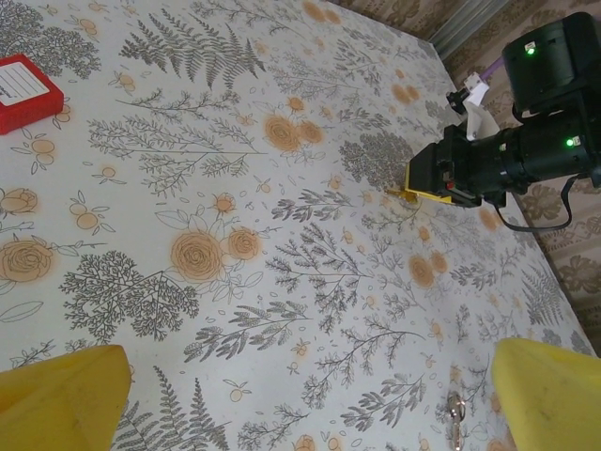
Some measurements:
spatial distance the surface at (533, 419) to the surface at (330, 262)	0.27m
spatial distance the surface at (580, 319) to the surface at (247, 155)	0.66m
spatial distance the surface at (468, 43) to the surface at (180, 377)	0.83m
